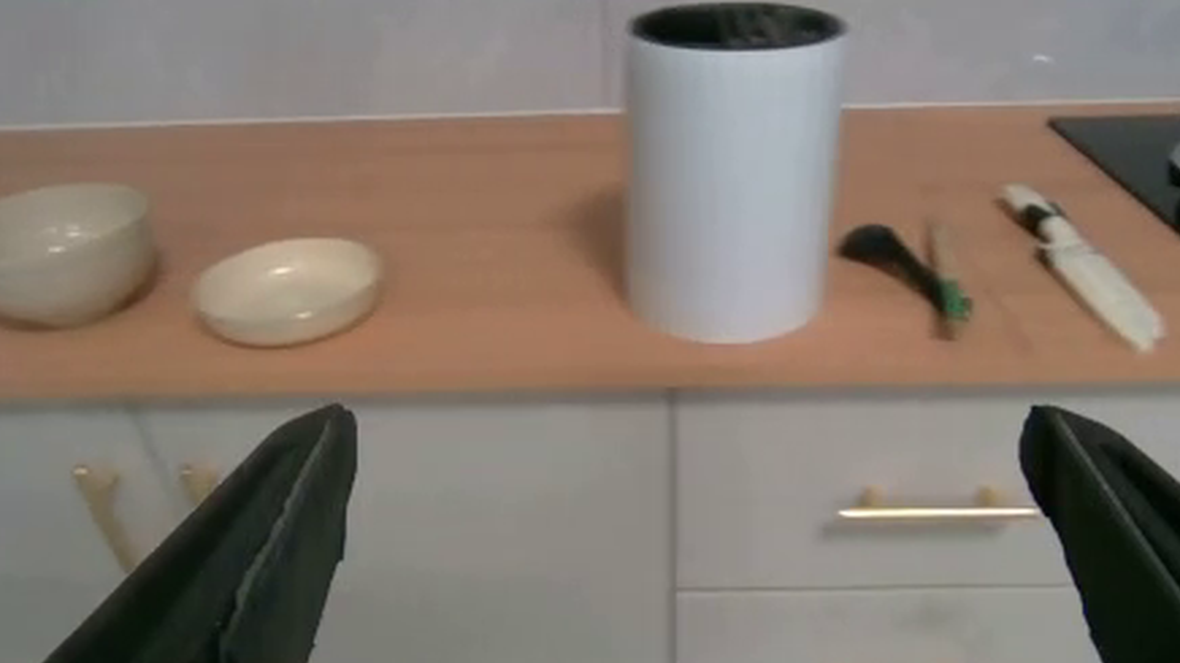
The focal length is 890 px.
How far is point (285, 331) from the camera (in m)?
0.602
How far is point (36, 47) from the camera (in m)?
1.012
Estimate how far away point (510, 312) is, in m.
0.650
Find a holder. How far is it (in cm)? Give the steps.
Position in the image: (734, 171)
Edges: (629, 173), (834, 173)
Size in pixels = 834 − 629 = 205 px
True size ≈ 13.1 cm
Distance = focal length × true size ÷ size in pixels = 890 × 13.1 ÷ 205 = 56.9 cm
